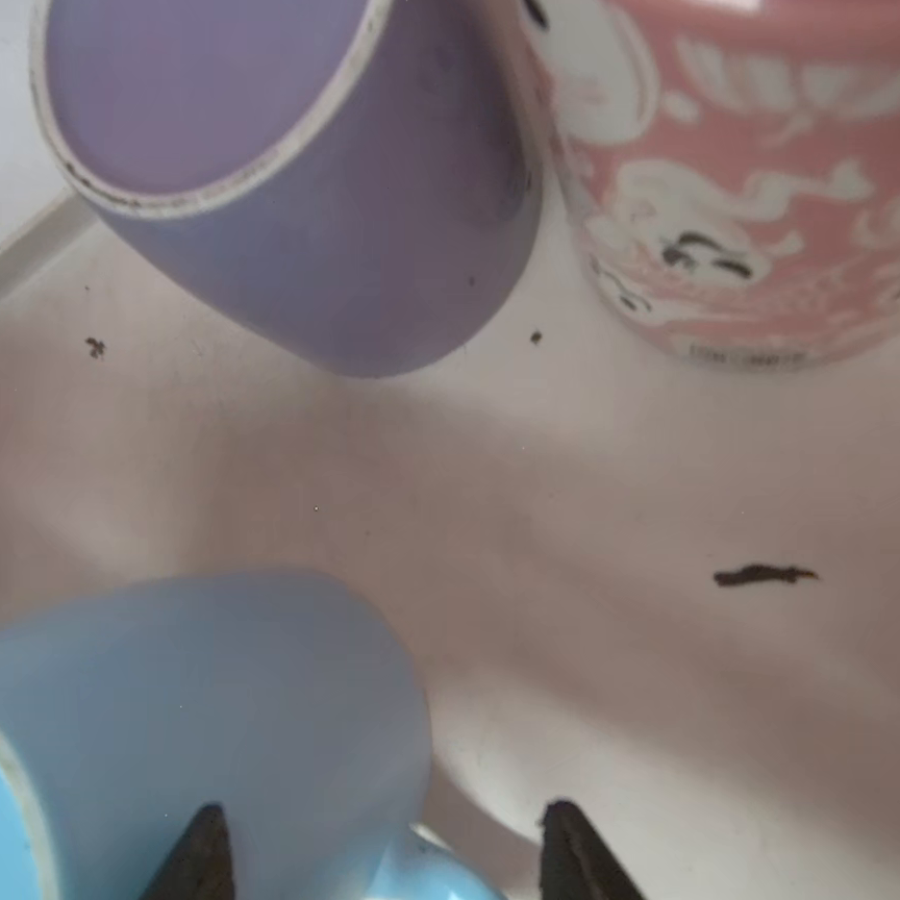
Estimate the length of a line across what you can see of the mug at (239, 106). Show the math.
Physical size ~ 7.7 cm
Edge pixels: (62, 163), (489, 27)
Size in pixels = sqrt((489 - 62)**2 + (163 - 27)**2) = 448 px
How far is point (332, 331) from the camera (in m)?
0.156
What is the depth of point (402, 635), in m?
0.178
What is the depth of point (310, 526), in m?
0.191
